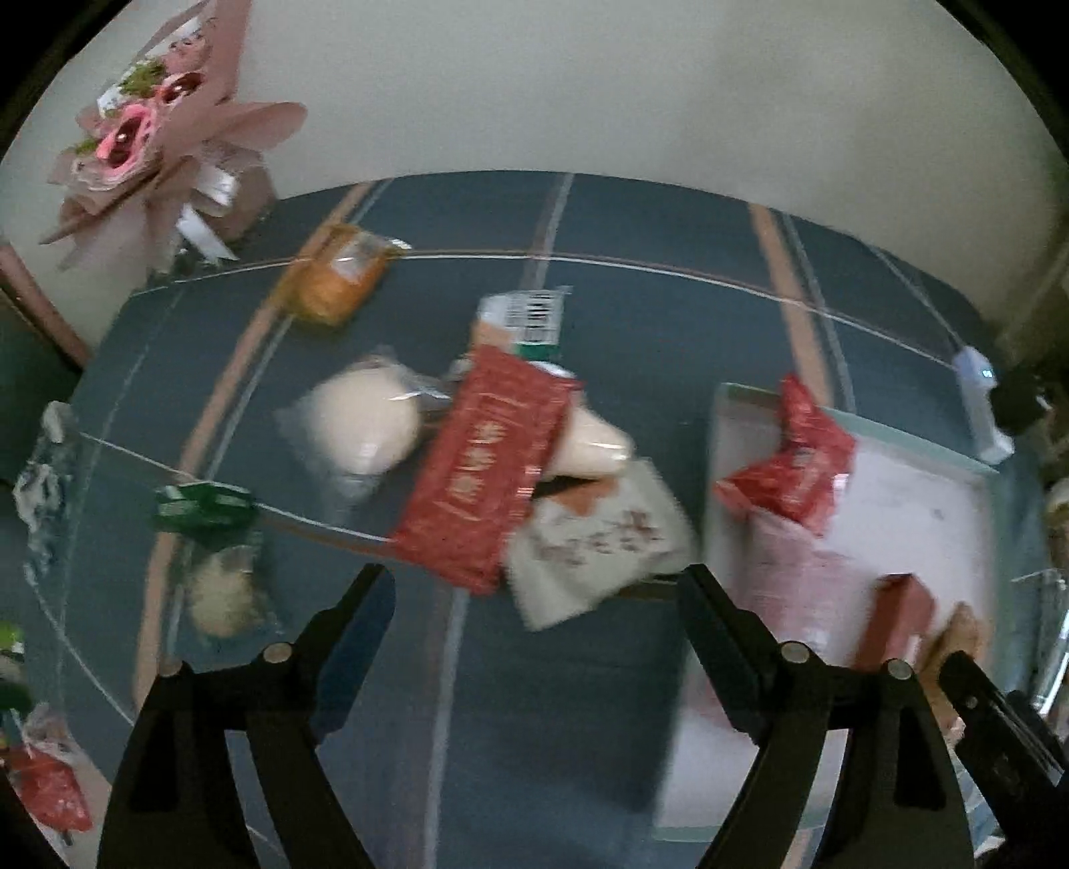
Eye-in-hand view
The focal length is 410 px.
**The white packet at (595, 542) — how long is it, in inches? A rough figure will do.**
4

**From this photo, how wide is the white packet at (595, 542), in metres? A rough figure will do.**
0.06

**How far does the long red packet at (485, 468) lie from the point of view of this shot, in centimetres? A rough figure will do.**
20

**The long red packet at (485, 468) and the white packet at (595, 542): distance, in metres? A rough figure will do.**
0.06

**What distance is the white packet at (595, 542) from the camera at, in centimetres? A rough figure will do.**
18

